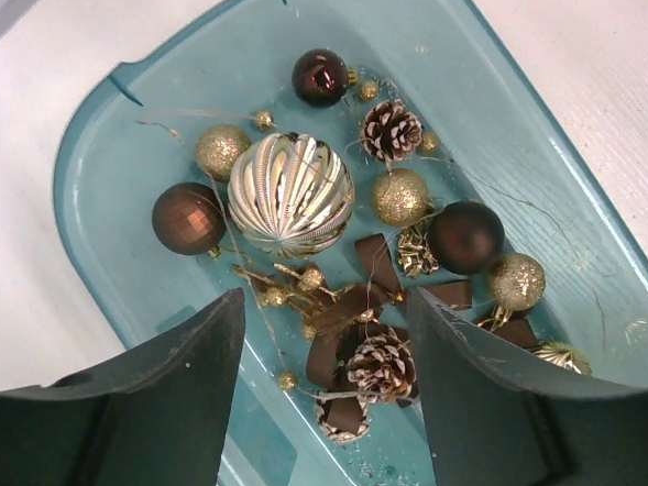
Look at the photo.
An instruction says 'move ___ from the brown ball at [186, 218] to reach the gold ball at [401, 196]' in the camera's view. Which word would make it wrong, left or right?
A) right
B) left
B) left
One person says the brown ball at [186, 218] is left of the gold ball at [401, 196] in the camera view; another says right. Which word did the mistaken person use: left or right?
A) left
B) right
B) right
